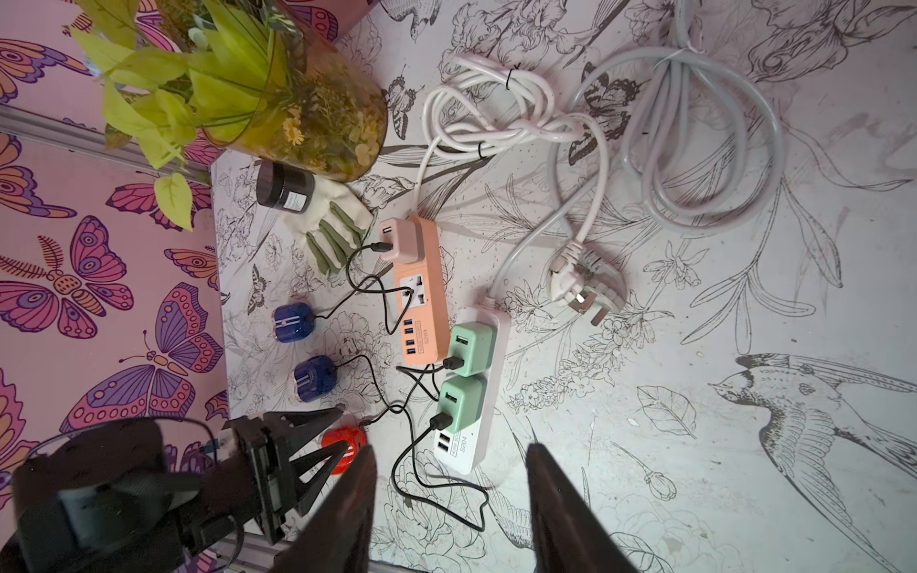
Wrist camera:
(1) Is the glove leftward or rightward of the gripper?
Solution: Left.
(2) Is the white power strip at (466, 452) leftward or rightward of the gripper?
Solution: Right.
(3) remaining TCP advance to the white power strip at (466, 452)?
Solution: 159 millimetres.
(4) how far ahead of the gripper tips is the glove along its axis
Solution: 400 millimetres.
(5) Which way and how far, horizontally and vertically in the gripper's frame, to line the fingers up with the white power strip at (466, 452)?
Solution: Right by 15 millimetres, down by 205 millimetres.
